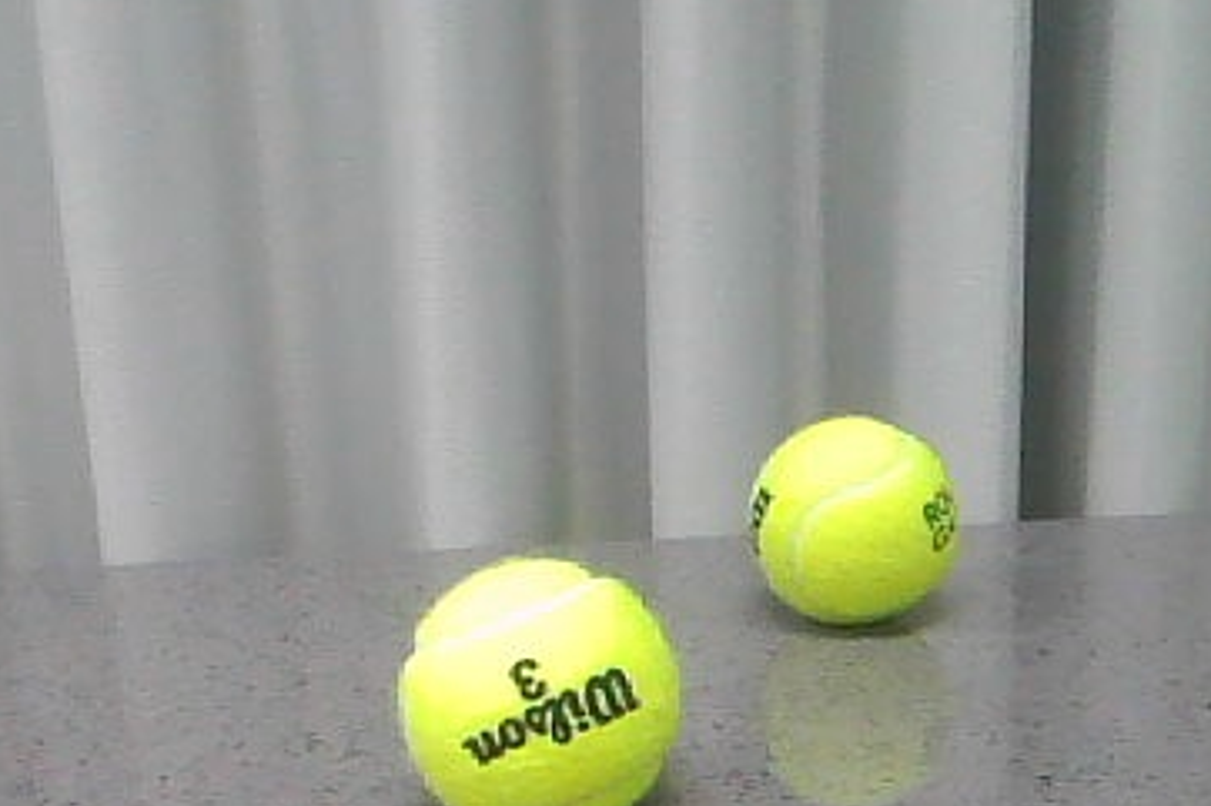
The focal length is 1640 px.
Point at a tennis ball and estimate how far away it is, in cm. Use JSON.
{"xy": [540, 690], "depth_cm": 37.0}
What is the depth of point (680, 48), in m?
0.613
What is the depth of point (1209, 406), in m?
0.656
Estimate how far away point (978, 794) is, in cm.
41.1
